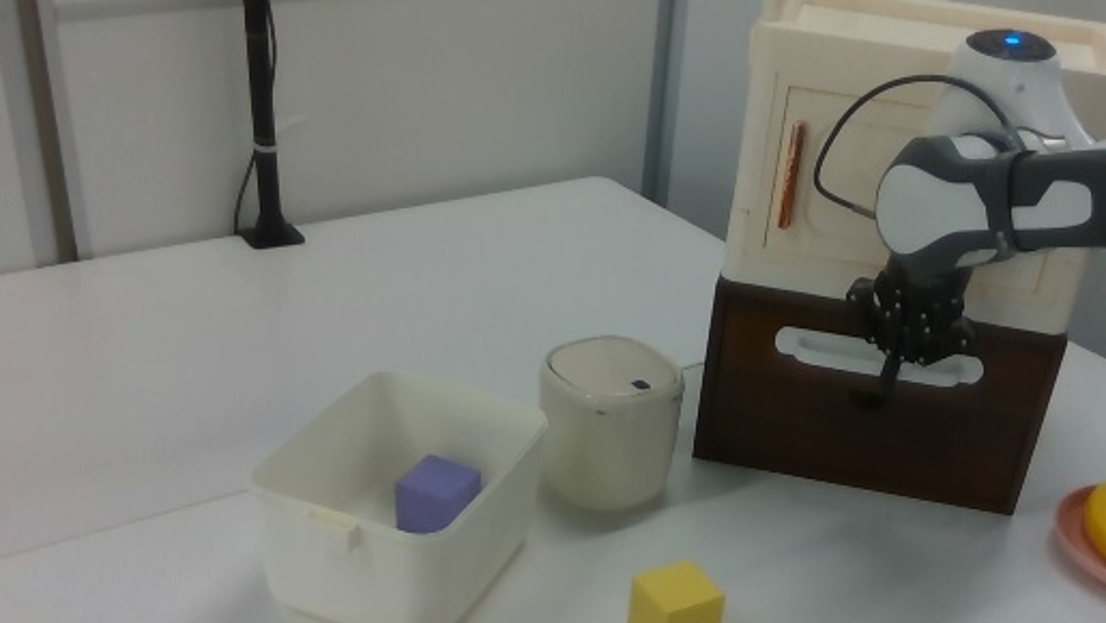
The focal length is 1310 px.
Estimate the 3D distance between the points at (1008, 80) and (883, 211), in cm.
13.9
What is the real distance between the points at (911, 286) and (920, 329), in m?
0.062
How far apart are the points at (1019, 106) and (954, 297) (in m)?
0.207
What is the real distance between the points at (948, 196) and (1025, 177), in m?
0.072
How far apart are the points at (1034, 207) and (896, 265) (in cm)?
29.6
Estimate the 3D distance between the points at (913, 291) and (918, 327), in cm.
5.7
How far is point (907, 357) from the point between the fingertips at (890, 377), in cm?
4.5
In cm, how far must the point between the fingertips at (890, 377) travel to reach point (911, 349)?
5.6
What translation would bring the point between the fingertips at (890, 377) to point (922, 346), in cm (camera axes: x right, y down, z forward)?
2.1, -2.4, -4.6
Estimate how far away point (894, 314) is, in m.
1.209
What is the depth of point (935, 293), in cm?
115.3
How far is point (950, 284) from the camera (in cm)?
114.8
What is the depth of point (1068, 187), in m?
0.840
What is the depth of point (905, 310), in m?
1.207
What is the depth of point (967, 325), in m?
1.196
